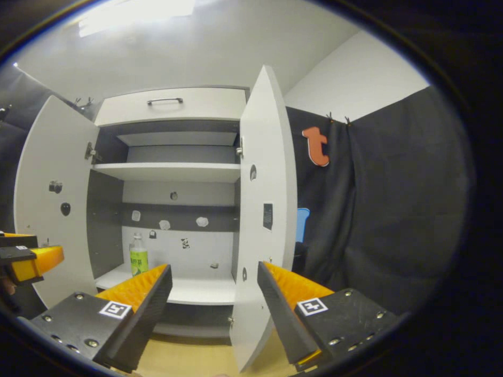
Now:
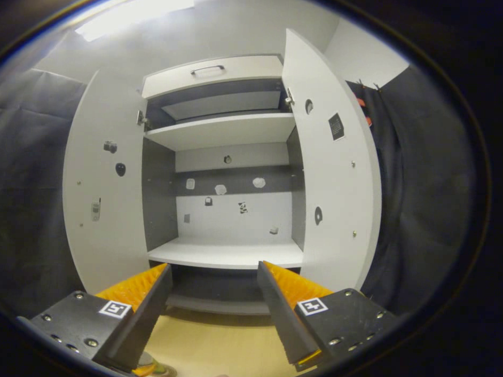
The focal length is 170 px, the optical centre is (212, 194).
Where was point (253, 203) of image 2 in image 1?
[196, 240]
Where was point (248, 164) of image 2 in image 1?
[193, 202]
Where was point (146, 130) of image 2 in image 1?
[93, 162]
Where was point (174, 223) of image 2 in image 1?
[119, 251]
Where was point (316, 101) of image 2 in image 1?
[259, 172]
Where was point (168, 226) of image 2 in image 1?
[113, 253]
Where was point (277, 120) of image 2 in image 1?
[225, 170]
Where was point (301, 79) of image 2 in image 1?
[254, 136]
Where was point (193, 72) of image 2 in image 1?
[150, 103]
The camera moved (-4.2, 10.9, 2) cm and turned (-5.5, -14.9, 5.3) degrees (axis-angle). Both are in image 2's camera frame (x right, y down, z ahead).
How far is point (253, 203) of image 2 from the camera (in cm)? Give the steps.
Match in image 1: (196, 240)
Lens distortion: too large to triangulate
Depth: about 69.4 cm
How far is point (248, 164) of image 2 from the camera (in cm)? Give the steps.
Match in image 1: (193, 202)
Lens distortion: too large to triangulate
Depth: about 69.4 cm
